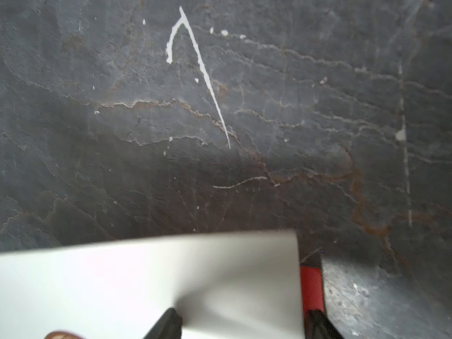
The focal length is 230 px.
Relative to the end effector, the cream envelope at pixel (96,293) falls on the left.
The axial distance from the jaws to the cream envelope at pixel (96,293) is 2.2 cm.
